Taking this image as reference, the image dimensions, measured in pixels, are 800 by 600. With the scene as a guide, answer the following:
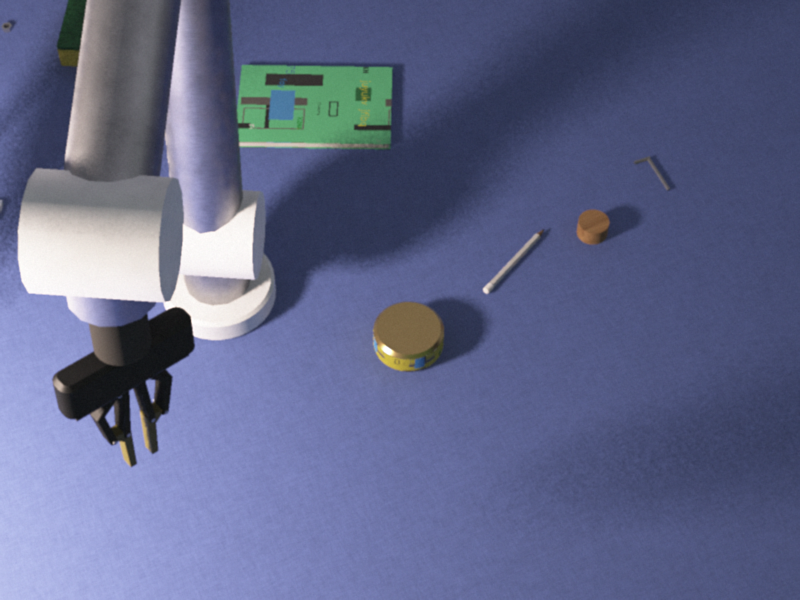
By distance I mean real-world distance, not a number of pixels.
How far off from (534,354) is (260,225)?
0.365 metres

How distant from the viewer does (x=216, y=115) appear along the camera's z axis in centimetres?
169.7

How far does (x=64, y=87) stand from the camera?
2171 millimetres

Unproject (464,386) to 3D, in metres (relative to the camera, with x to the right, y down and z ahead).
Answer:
(0.077, 0.103, 1.885)

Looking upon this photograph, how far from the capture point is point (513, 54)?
2212mm

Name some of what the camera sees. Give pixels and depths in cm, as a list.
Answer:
- can (408, 336): 188.5 cm
- cylinder (592, 227): 200.0 cm

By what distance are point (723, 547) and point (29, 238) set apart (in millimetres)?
883

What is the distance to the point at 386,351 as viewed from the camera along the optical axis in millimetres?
1875

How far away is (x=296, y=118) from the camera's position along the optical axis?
212.4 cm

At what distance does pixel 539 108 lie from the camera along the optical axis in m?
2.151

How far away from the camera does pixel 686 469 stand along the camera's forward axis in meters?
1.819

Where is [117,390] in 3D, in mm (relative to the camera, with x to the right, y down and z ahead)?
(-256, 82, 1434)

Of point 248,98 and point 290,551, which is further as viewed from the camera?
point 248,98

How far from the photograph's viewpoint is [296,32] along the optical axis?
2.236 metres

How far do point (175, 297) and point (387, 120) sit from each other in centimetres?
40.5

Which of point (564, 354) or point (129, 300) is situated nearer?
point (129, 300)

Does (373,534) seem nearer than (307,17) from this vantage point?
Yes

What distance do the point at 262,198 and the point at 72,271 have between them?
0.605 m
